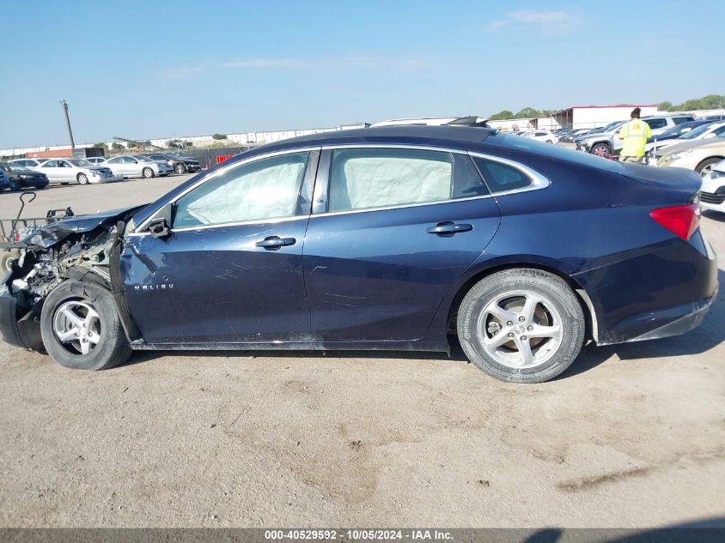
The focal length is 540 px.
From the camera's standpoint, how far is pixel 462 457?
282 centimetres

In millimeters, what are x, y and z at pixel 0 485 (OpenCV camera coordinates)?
(-1898, 1121, 2845)

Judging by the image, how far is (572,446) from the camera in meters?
2.85

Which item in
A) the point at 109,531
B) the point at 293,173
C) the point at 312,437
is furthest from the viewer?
the point at 293,173

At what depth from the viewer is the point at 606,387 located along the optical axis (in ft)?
11.2

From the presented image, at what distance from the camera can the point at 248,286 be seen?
12.1 feet

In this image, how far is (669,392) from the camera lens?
3305 millimetres

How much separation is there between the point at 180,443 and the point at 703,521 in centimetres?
262

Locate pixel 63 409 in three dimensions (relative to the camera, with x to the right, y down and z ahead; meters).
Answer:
(-1.99, 0.92, 3.61)

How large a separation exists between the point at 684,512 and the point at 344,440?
1652 mm

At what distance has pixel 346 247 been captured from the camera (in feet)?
11.5

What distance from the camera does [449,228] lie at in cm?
338

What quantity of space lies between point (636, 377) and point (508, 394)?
87 cm

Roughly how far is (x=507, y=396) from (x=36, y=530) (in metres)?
2.60

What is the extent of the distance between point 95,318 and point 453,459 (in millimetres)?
2899

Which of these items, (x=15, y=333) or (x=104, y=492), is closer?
(x=104, y=492)

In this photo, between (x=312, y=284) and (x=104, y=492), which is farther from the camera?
(x=312, y=284)

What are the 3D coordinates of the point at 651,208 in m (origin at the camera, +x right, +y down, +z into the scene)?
(1.74, -0.38, 3.27)

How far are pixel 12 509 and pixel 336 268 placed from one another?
213cm

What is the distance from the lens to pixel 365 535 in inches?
92.6

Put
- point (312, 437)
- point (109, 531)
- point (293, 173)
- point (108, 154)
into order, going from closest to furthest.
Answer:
1. point (109, 531)
2. point (312, 437)
3. point (293, 173)
4. point (108, 154)

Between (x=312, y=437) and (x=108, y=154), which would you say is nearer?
(x=312, y=437)

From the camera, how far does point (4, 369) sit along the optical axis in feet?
14.2
